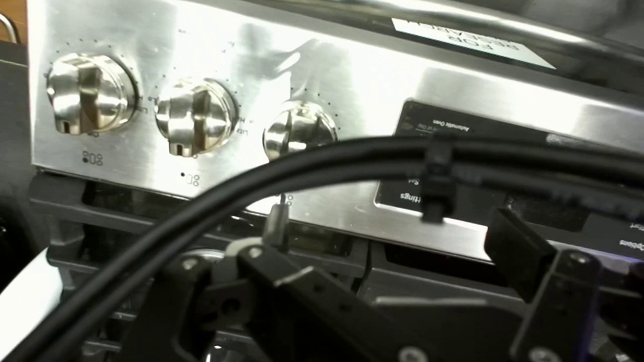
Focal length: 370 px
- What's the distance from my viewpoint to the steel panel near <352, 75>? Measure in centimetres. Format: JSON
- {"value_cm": 24.3}
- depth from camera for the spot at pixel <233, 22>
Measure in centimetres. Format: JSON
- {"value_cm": 23.3}
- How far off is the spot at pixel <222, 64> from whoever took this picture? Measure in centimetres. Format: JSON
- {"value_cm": 24.3}
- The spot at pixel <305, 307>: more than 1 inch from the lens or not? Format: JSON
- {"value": true}
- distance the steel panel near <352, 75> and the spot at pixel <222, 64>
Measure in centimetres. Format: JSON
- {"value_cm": 8.6}
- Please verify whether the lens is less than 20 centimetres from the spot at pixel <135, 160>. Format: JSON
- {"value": false}
